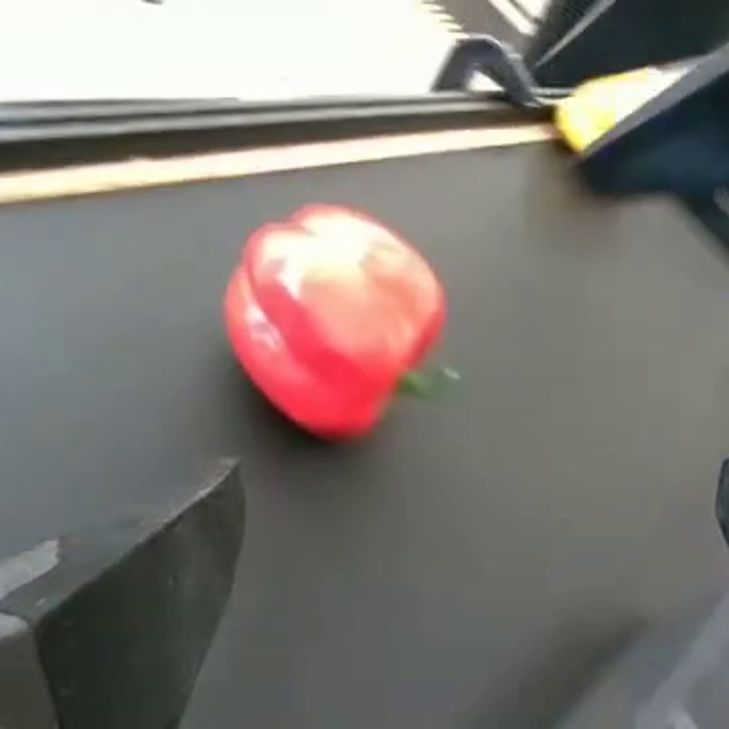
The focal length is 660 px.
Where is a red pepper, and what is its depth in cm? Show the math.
Position in the image: (333, 302)
Edges: (243, 253), (408, 374)
Size in the image = sqrt((408 - 243)**2 + (374 - 253)**2) = 205 px
Actual size ~ 7.9 cm
Distance from the camera = focal length * actual size / size in the image = 660 * 7.9 / 205 = 25.4 cm
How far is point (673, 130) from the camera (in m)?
0.137
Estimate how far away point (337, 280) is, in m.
0.241
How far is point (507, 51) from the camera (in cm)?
49.1
